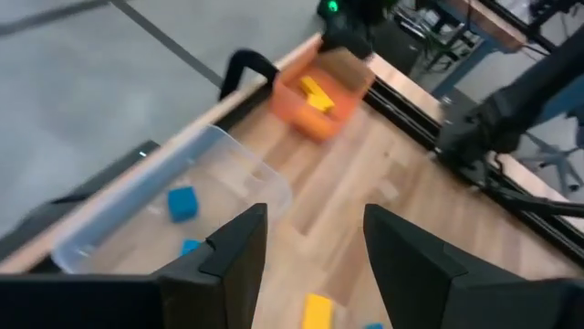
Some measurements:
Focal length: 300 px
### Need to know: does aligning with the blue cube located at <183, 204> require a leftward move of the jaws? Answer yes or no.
yes

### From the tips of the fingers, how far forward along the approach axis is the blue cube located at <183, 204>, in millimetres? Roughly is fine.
199

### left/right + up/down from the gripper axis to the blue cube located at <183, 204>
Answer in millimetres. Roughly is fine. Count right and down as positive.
(-134, 96)

